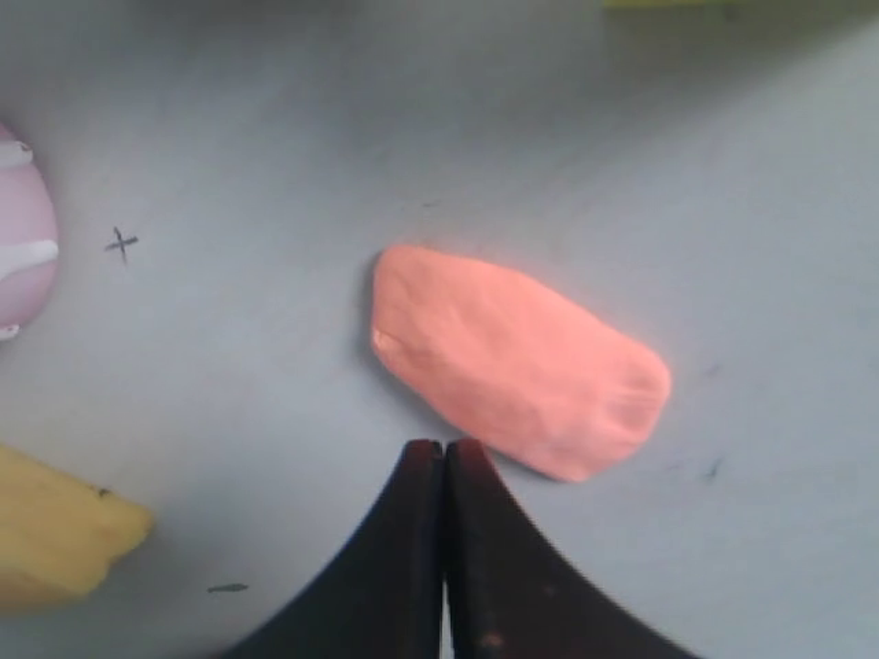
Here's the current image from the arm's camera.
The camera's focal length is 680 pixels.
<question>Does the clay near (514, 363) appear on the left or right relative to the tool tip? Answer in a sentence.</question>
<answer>To center on the clay near (514, 363), the arm must translate right.</answer>
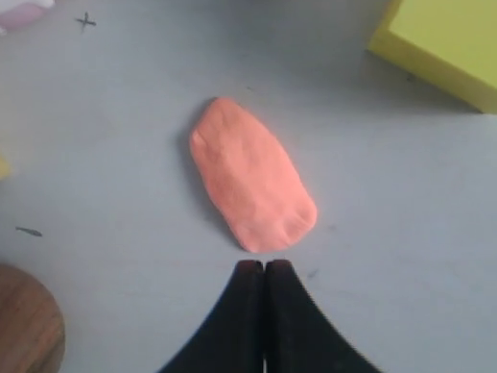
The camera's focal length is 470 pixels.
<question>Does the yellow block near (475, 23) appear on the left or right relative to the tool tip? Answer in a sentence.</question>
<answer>To center on the yellow block near (475, 23), the arm must translate right.</answer>
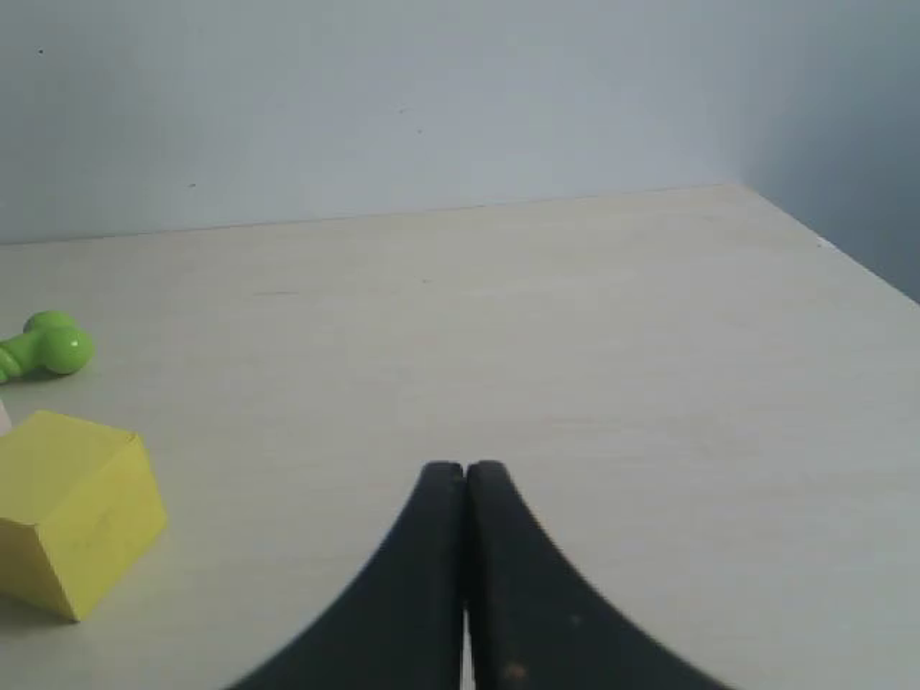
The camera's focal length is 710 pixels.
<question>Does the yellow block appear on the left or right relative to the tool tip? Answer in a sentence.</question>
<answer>To center on the yellow block, the arm must translate left.</answer>
